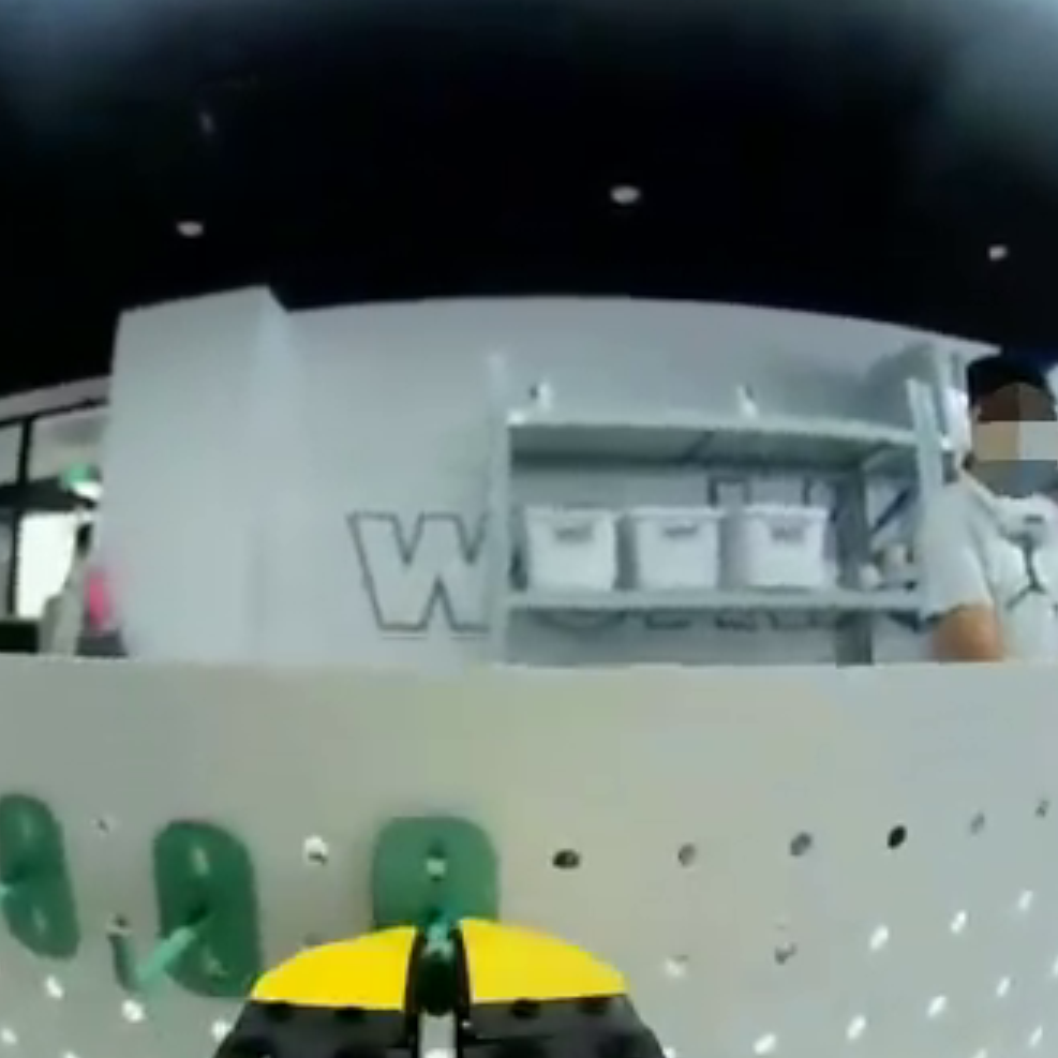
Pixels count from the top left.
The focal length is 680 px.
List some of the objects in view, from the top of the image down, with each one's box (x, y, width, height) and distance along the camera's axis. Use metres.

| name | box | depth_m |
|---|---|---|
| metal shelf | [508, 412, 409, 58] | 2.101 |
| white storage bin | [733, 502, 100, 86] | 1.874 |
| white storage bin | [524, 505, 97, 87] | 1.994 |
| white storage bin | [627, 508, 93, 84] | 1.974 |
| metal shelf | [508, 588, 412, 29] | 1.958 |

